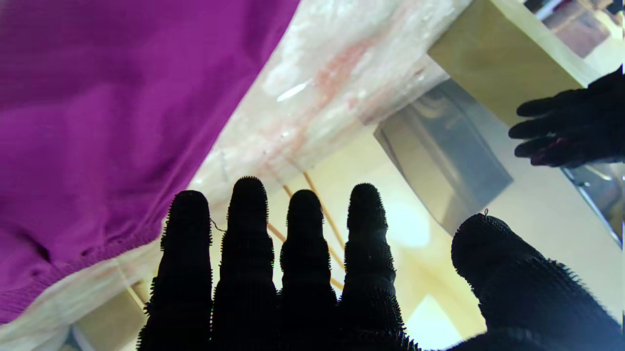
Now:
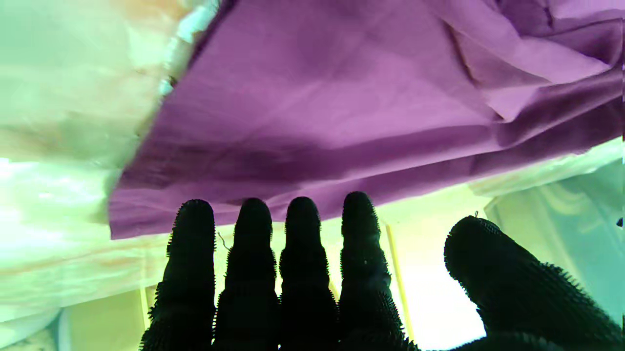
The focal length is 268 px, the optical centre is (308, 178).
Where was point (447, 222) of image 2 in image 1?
[349, 153]
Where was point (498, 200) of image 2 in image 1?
[383, 124]
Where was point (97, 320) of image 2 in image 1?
[105, 322]
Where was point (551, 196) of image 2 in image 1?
[421, 107]
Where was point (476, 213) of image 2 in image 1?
[369, 139]
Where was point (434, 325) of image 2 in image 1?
hidden
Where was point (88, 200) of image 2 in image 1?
hidden
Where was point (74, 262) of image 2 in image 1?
[77, 282]
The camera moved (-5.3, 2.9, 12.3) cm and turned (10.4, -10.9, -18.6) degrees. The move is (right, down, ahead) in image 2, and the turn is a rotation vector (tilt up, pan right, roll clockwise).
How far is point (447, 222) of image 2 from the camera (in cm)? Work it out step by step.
In image 1: (349, 153)
Lens distortion: small
With the camera's turn undone = (349, 153) rotated by (-10.4, 10.9, 18.6) degrees = (401, 225)
Disparity in x = 401 - 447 = -46 px
Pixels from centre = 401 - 308 = 93 px
Depth = (focal length × move right - pixels from centre × move ahead) / disparity = (268 × (-5.3) - 93 × 12.3) / (-46) = (-1420.4 - 1143.9) / (-46) = -2564.3 / (-46) = 55.7 cm
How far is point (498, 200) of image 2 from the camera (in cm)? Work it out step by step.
In image 1: (383, 124)
Lens distortion: small
With the camera's turn undone = (383, 124) rotated by (-10.4, 10.9, 18.6) degrees = (446, 207)
Disparity in x = 446 - 498 = -52 px
Pixels from centre = 446 - 308 = 138 px
Depth = (focal length × move right - pixels from centre × move ahead) / disparity = (268 × (-5.3) - 138 × 12.3) / (-52) = (-1420.4 - 1697.4) / (-52) = -3117.8 / (-52) = 60.0 cm
